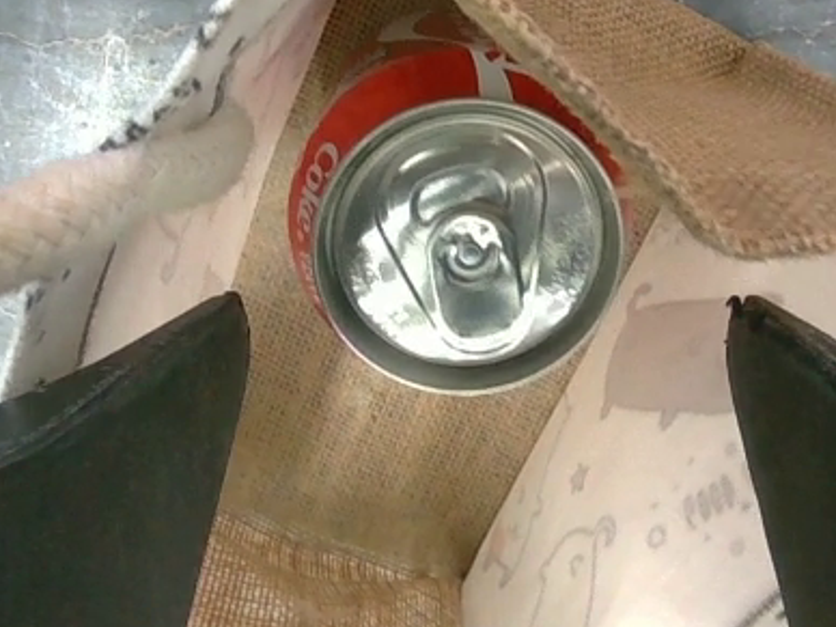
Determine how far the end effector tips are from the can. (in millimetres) 23
